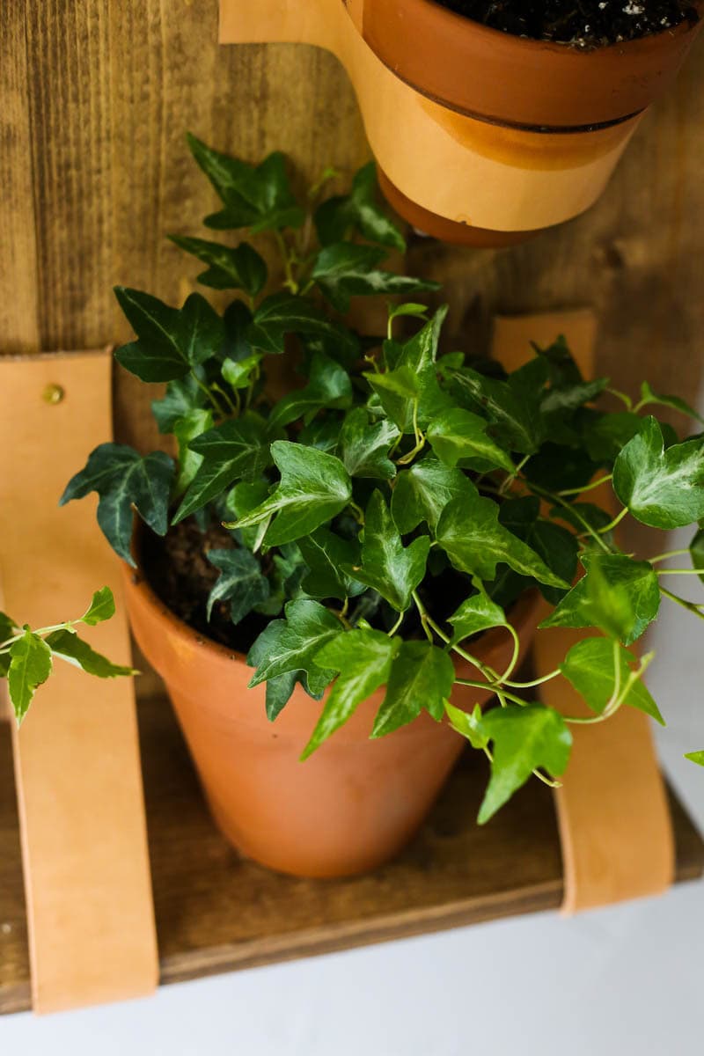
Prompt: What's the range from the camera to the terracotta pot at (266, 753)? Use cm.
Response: About 57.8 cm

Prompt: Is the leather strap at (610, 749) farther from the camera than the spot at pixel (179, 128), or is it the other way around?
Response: The leather strap at (610, 749)

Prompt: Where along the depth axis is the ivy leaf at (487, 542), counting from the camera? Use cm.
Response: About 47.7 cm

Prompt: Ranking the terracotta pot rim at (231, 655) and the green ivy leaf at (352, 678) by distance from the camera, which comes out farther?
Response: The terracotta pot rim

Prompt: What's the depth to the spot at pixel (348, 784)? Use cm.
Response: About 58.9 cm

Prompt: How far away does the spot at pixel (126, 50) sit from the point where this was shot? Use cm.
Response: About 54.8 cm

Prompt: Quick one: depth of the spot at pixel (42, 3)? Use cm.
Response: About 53.2 cm

